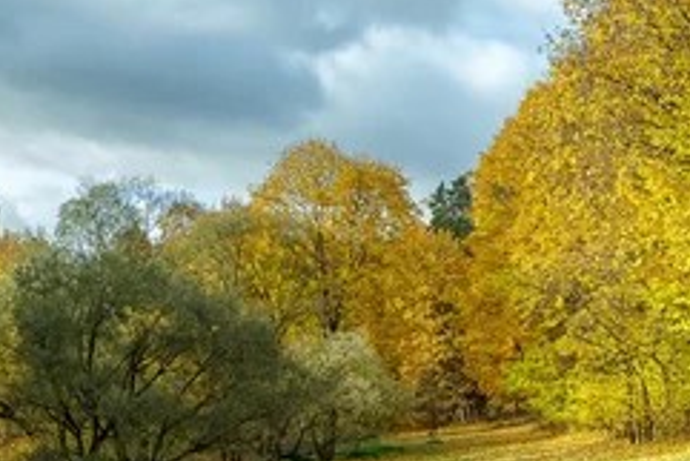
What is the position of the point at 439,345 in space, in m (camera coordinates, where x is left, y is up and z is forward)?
(-3.83, -4.68, 37.85)

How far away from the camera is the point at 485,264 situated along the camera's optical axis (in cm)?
3896

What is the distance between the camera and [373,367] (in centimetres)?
3195

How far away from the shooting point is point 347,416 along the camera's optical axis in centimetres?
3182

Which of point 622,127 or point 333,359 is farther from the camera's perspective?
point 333,359

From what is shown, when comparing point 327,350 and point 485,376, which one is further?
point 485,376

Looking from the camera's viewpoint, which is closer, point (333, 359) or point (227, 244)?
point (333, 359)

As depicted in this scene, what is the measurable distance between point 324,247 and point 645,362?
64.6 feet

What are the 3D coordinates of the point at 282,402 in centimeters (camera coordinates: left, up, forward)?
(164, -452, 2436)

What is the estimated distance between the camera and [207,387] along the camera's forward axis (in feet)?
76.8

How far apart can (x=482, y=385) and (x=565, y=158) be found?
19172 millimetres

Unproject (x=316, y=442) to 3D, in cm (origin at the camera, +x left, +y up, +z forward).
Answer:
(96, -717, 3125)

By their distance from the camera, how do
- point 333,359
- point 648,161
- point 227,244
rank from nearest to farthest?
point 648,161, point 333,359, point 227,244

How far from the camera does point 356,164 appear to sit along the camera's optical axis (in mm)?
41774

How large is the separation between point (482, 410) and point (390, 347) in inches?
451

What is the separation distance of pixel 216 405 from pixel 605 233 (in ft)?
33.4

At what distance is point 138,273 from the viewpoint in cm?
2242

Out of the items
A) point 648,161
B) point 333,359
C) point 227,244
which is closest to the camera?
point 648,161

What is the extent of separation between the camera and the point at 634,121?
21.6 m

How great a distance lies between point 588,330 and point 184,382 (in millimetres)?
10376

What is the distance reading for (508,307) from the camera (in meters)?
37.2

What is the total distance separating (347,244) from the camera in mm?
40650

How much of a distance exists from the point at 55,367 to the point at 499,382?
70.4 feet
